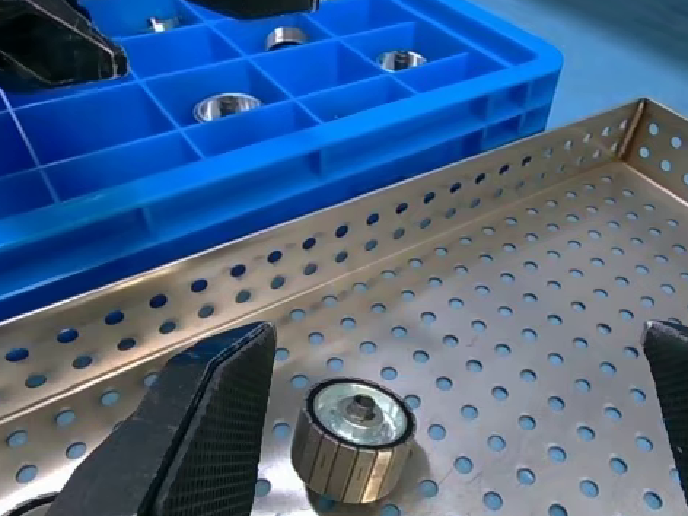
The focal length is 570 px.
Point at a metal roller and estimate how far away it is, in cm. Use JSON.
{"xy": [353, 432], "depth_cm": 16.5}
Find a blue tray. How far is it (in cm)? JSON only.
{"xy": [133, 204], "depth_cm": 18.8}
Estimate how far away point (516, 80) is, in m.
0.266
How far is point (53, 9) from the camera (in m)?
0.109
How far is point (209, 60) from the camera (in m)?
0.330
